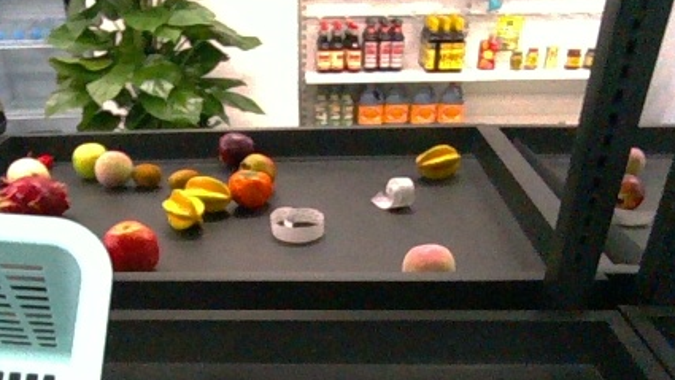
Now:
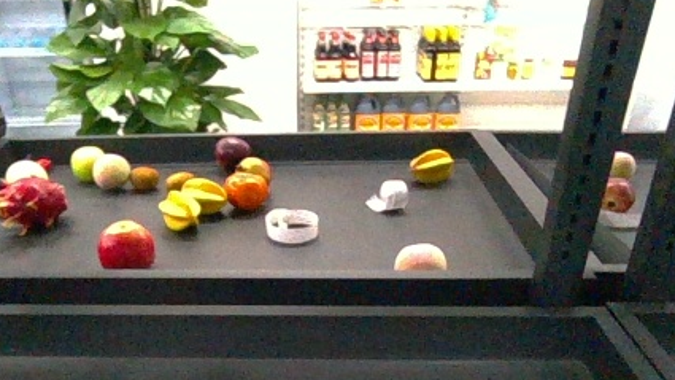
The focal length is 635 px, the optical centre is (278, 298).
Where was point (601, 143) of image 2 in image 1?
[615, 145]
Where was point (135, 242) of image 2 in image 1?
[139, 243]
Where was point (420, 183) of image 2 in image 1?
[426, 179]
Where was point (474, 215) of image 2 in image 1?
[481, 212]
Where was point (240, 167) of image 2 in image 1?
[244, 164]
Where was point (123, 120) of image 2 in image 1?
[124, 113]
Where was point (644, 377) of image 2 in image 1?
out of view
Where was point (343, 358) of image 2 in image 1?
[351, 363]
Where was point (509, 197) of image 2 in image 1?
[516, 195]
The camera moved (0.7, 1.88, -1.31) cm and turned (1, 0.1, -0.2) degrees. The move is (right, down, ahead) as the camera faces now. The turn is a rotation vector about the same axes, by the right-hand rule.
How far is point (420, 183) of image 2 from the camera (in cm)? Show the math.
Same point in image 1: (426, 179)
Lens distortion: small
With the camera's turn undone = (426, 179) rotated by (-1, -0.1, 0.2) degrees = (425, 191)
Disparity in y = 191 − 183 = 8 px, too small to triangulate
Estimated depth ≈ 138.5 cm
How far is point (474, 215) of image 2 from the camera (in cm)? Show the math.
Same point in image 1: (481, 212)
Lens distortion: small
With the camera's turn undone = (481, 212) rotated by (-1, -0.1, 0.2) degrees = (480, 224)
Disparity in y = 224 − 215 = 9 px, too small to triangulate
Estimated depth ≈ 123.4 cm
